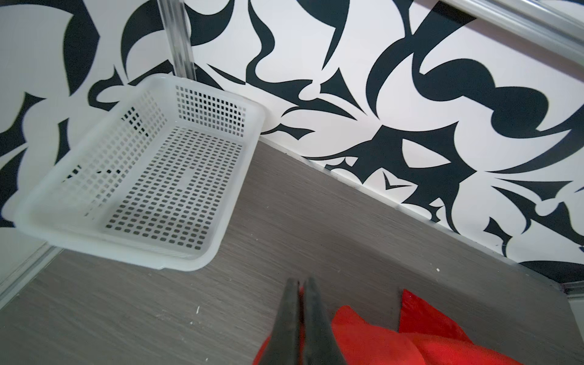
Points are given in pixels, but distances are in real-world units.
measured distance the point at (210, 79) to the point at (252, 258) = 424 mm
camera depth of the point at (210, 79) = 523 mm
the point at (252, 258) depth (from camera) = 406 mm
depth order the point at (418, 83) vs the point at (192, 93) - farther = the point at (192, 93)
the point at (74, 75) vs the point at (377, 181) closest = the point at (74, 75)
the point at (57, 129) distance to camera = 328 mm
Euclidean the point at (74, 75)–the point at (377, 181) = 647 mm
